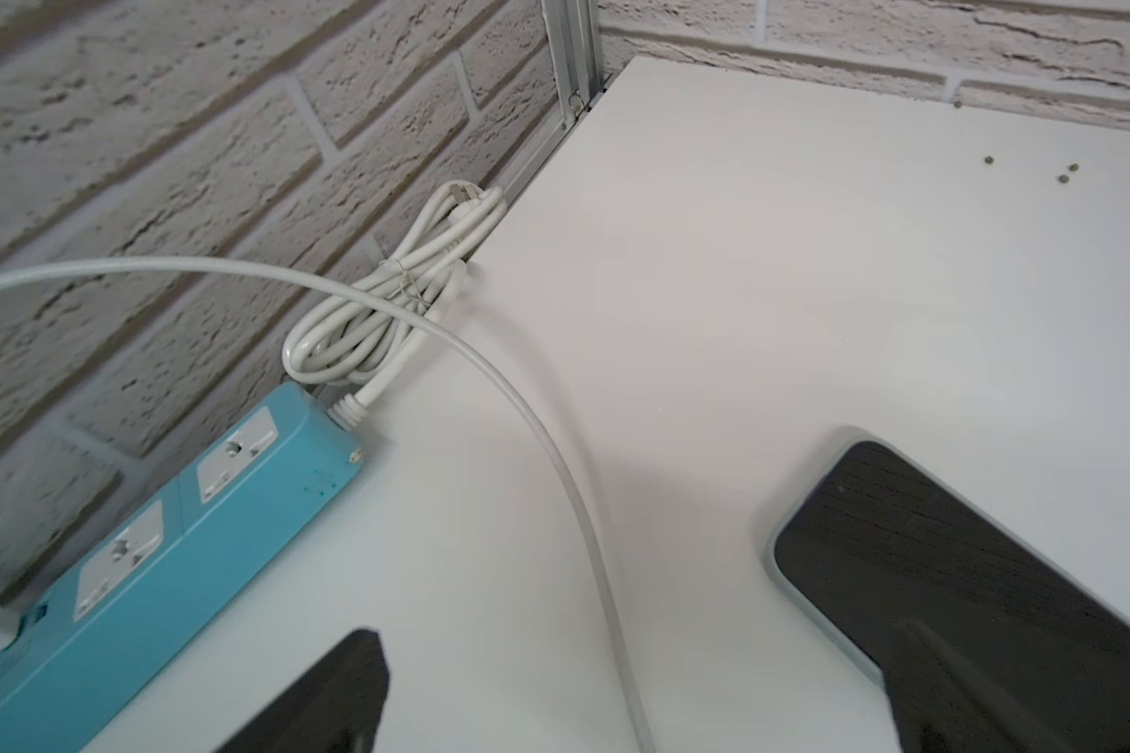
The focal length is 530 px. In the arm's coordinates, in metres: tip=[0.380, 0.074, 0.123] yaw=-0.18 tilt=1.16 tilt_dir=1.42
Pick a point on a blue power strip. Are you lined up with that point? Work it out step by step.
Blue power strip: pixel (144, 568)
Going straight down, the gripper lands at: (661, 717)
Error right in the picture ≈ -0.188 m
Error up in the picture ≈ 0.040 m
Picture right, in the arm's axes = (cos(yaw), sin(yaw)) = (cos(-0.18), sin(-0.18)) = (0.984, -0.179)
Picture up, in the arm's axes = (-sin(yaw), cos(yaw)) = (0.179, 0.984)
Move = error right × picture right + error up × picture up = -0.188 × (0.984, -0.179) + 0.040 × (0.179, 0.984) = (-0.178, 0.073) m
Target = tip + move = (0.380, 0.074) + (-0.178, 0.073) = (0.202, 0.147) m
Length of the move = √((-0.178)² + 0.073²) = 0.192 m
Lined up (within 0.02 m)? 0.192 ≥ 0.02, so no
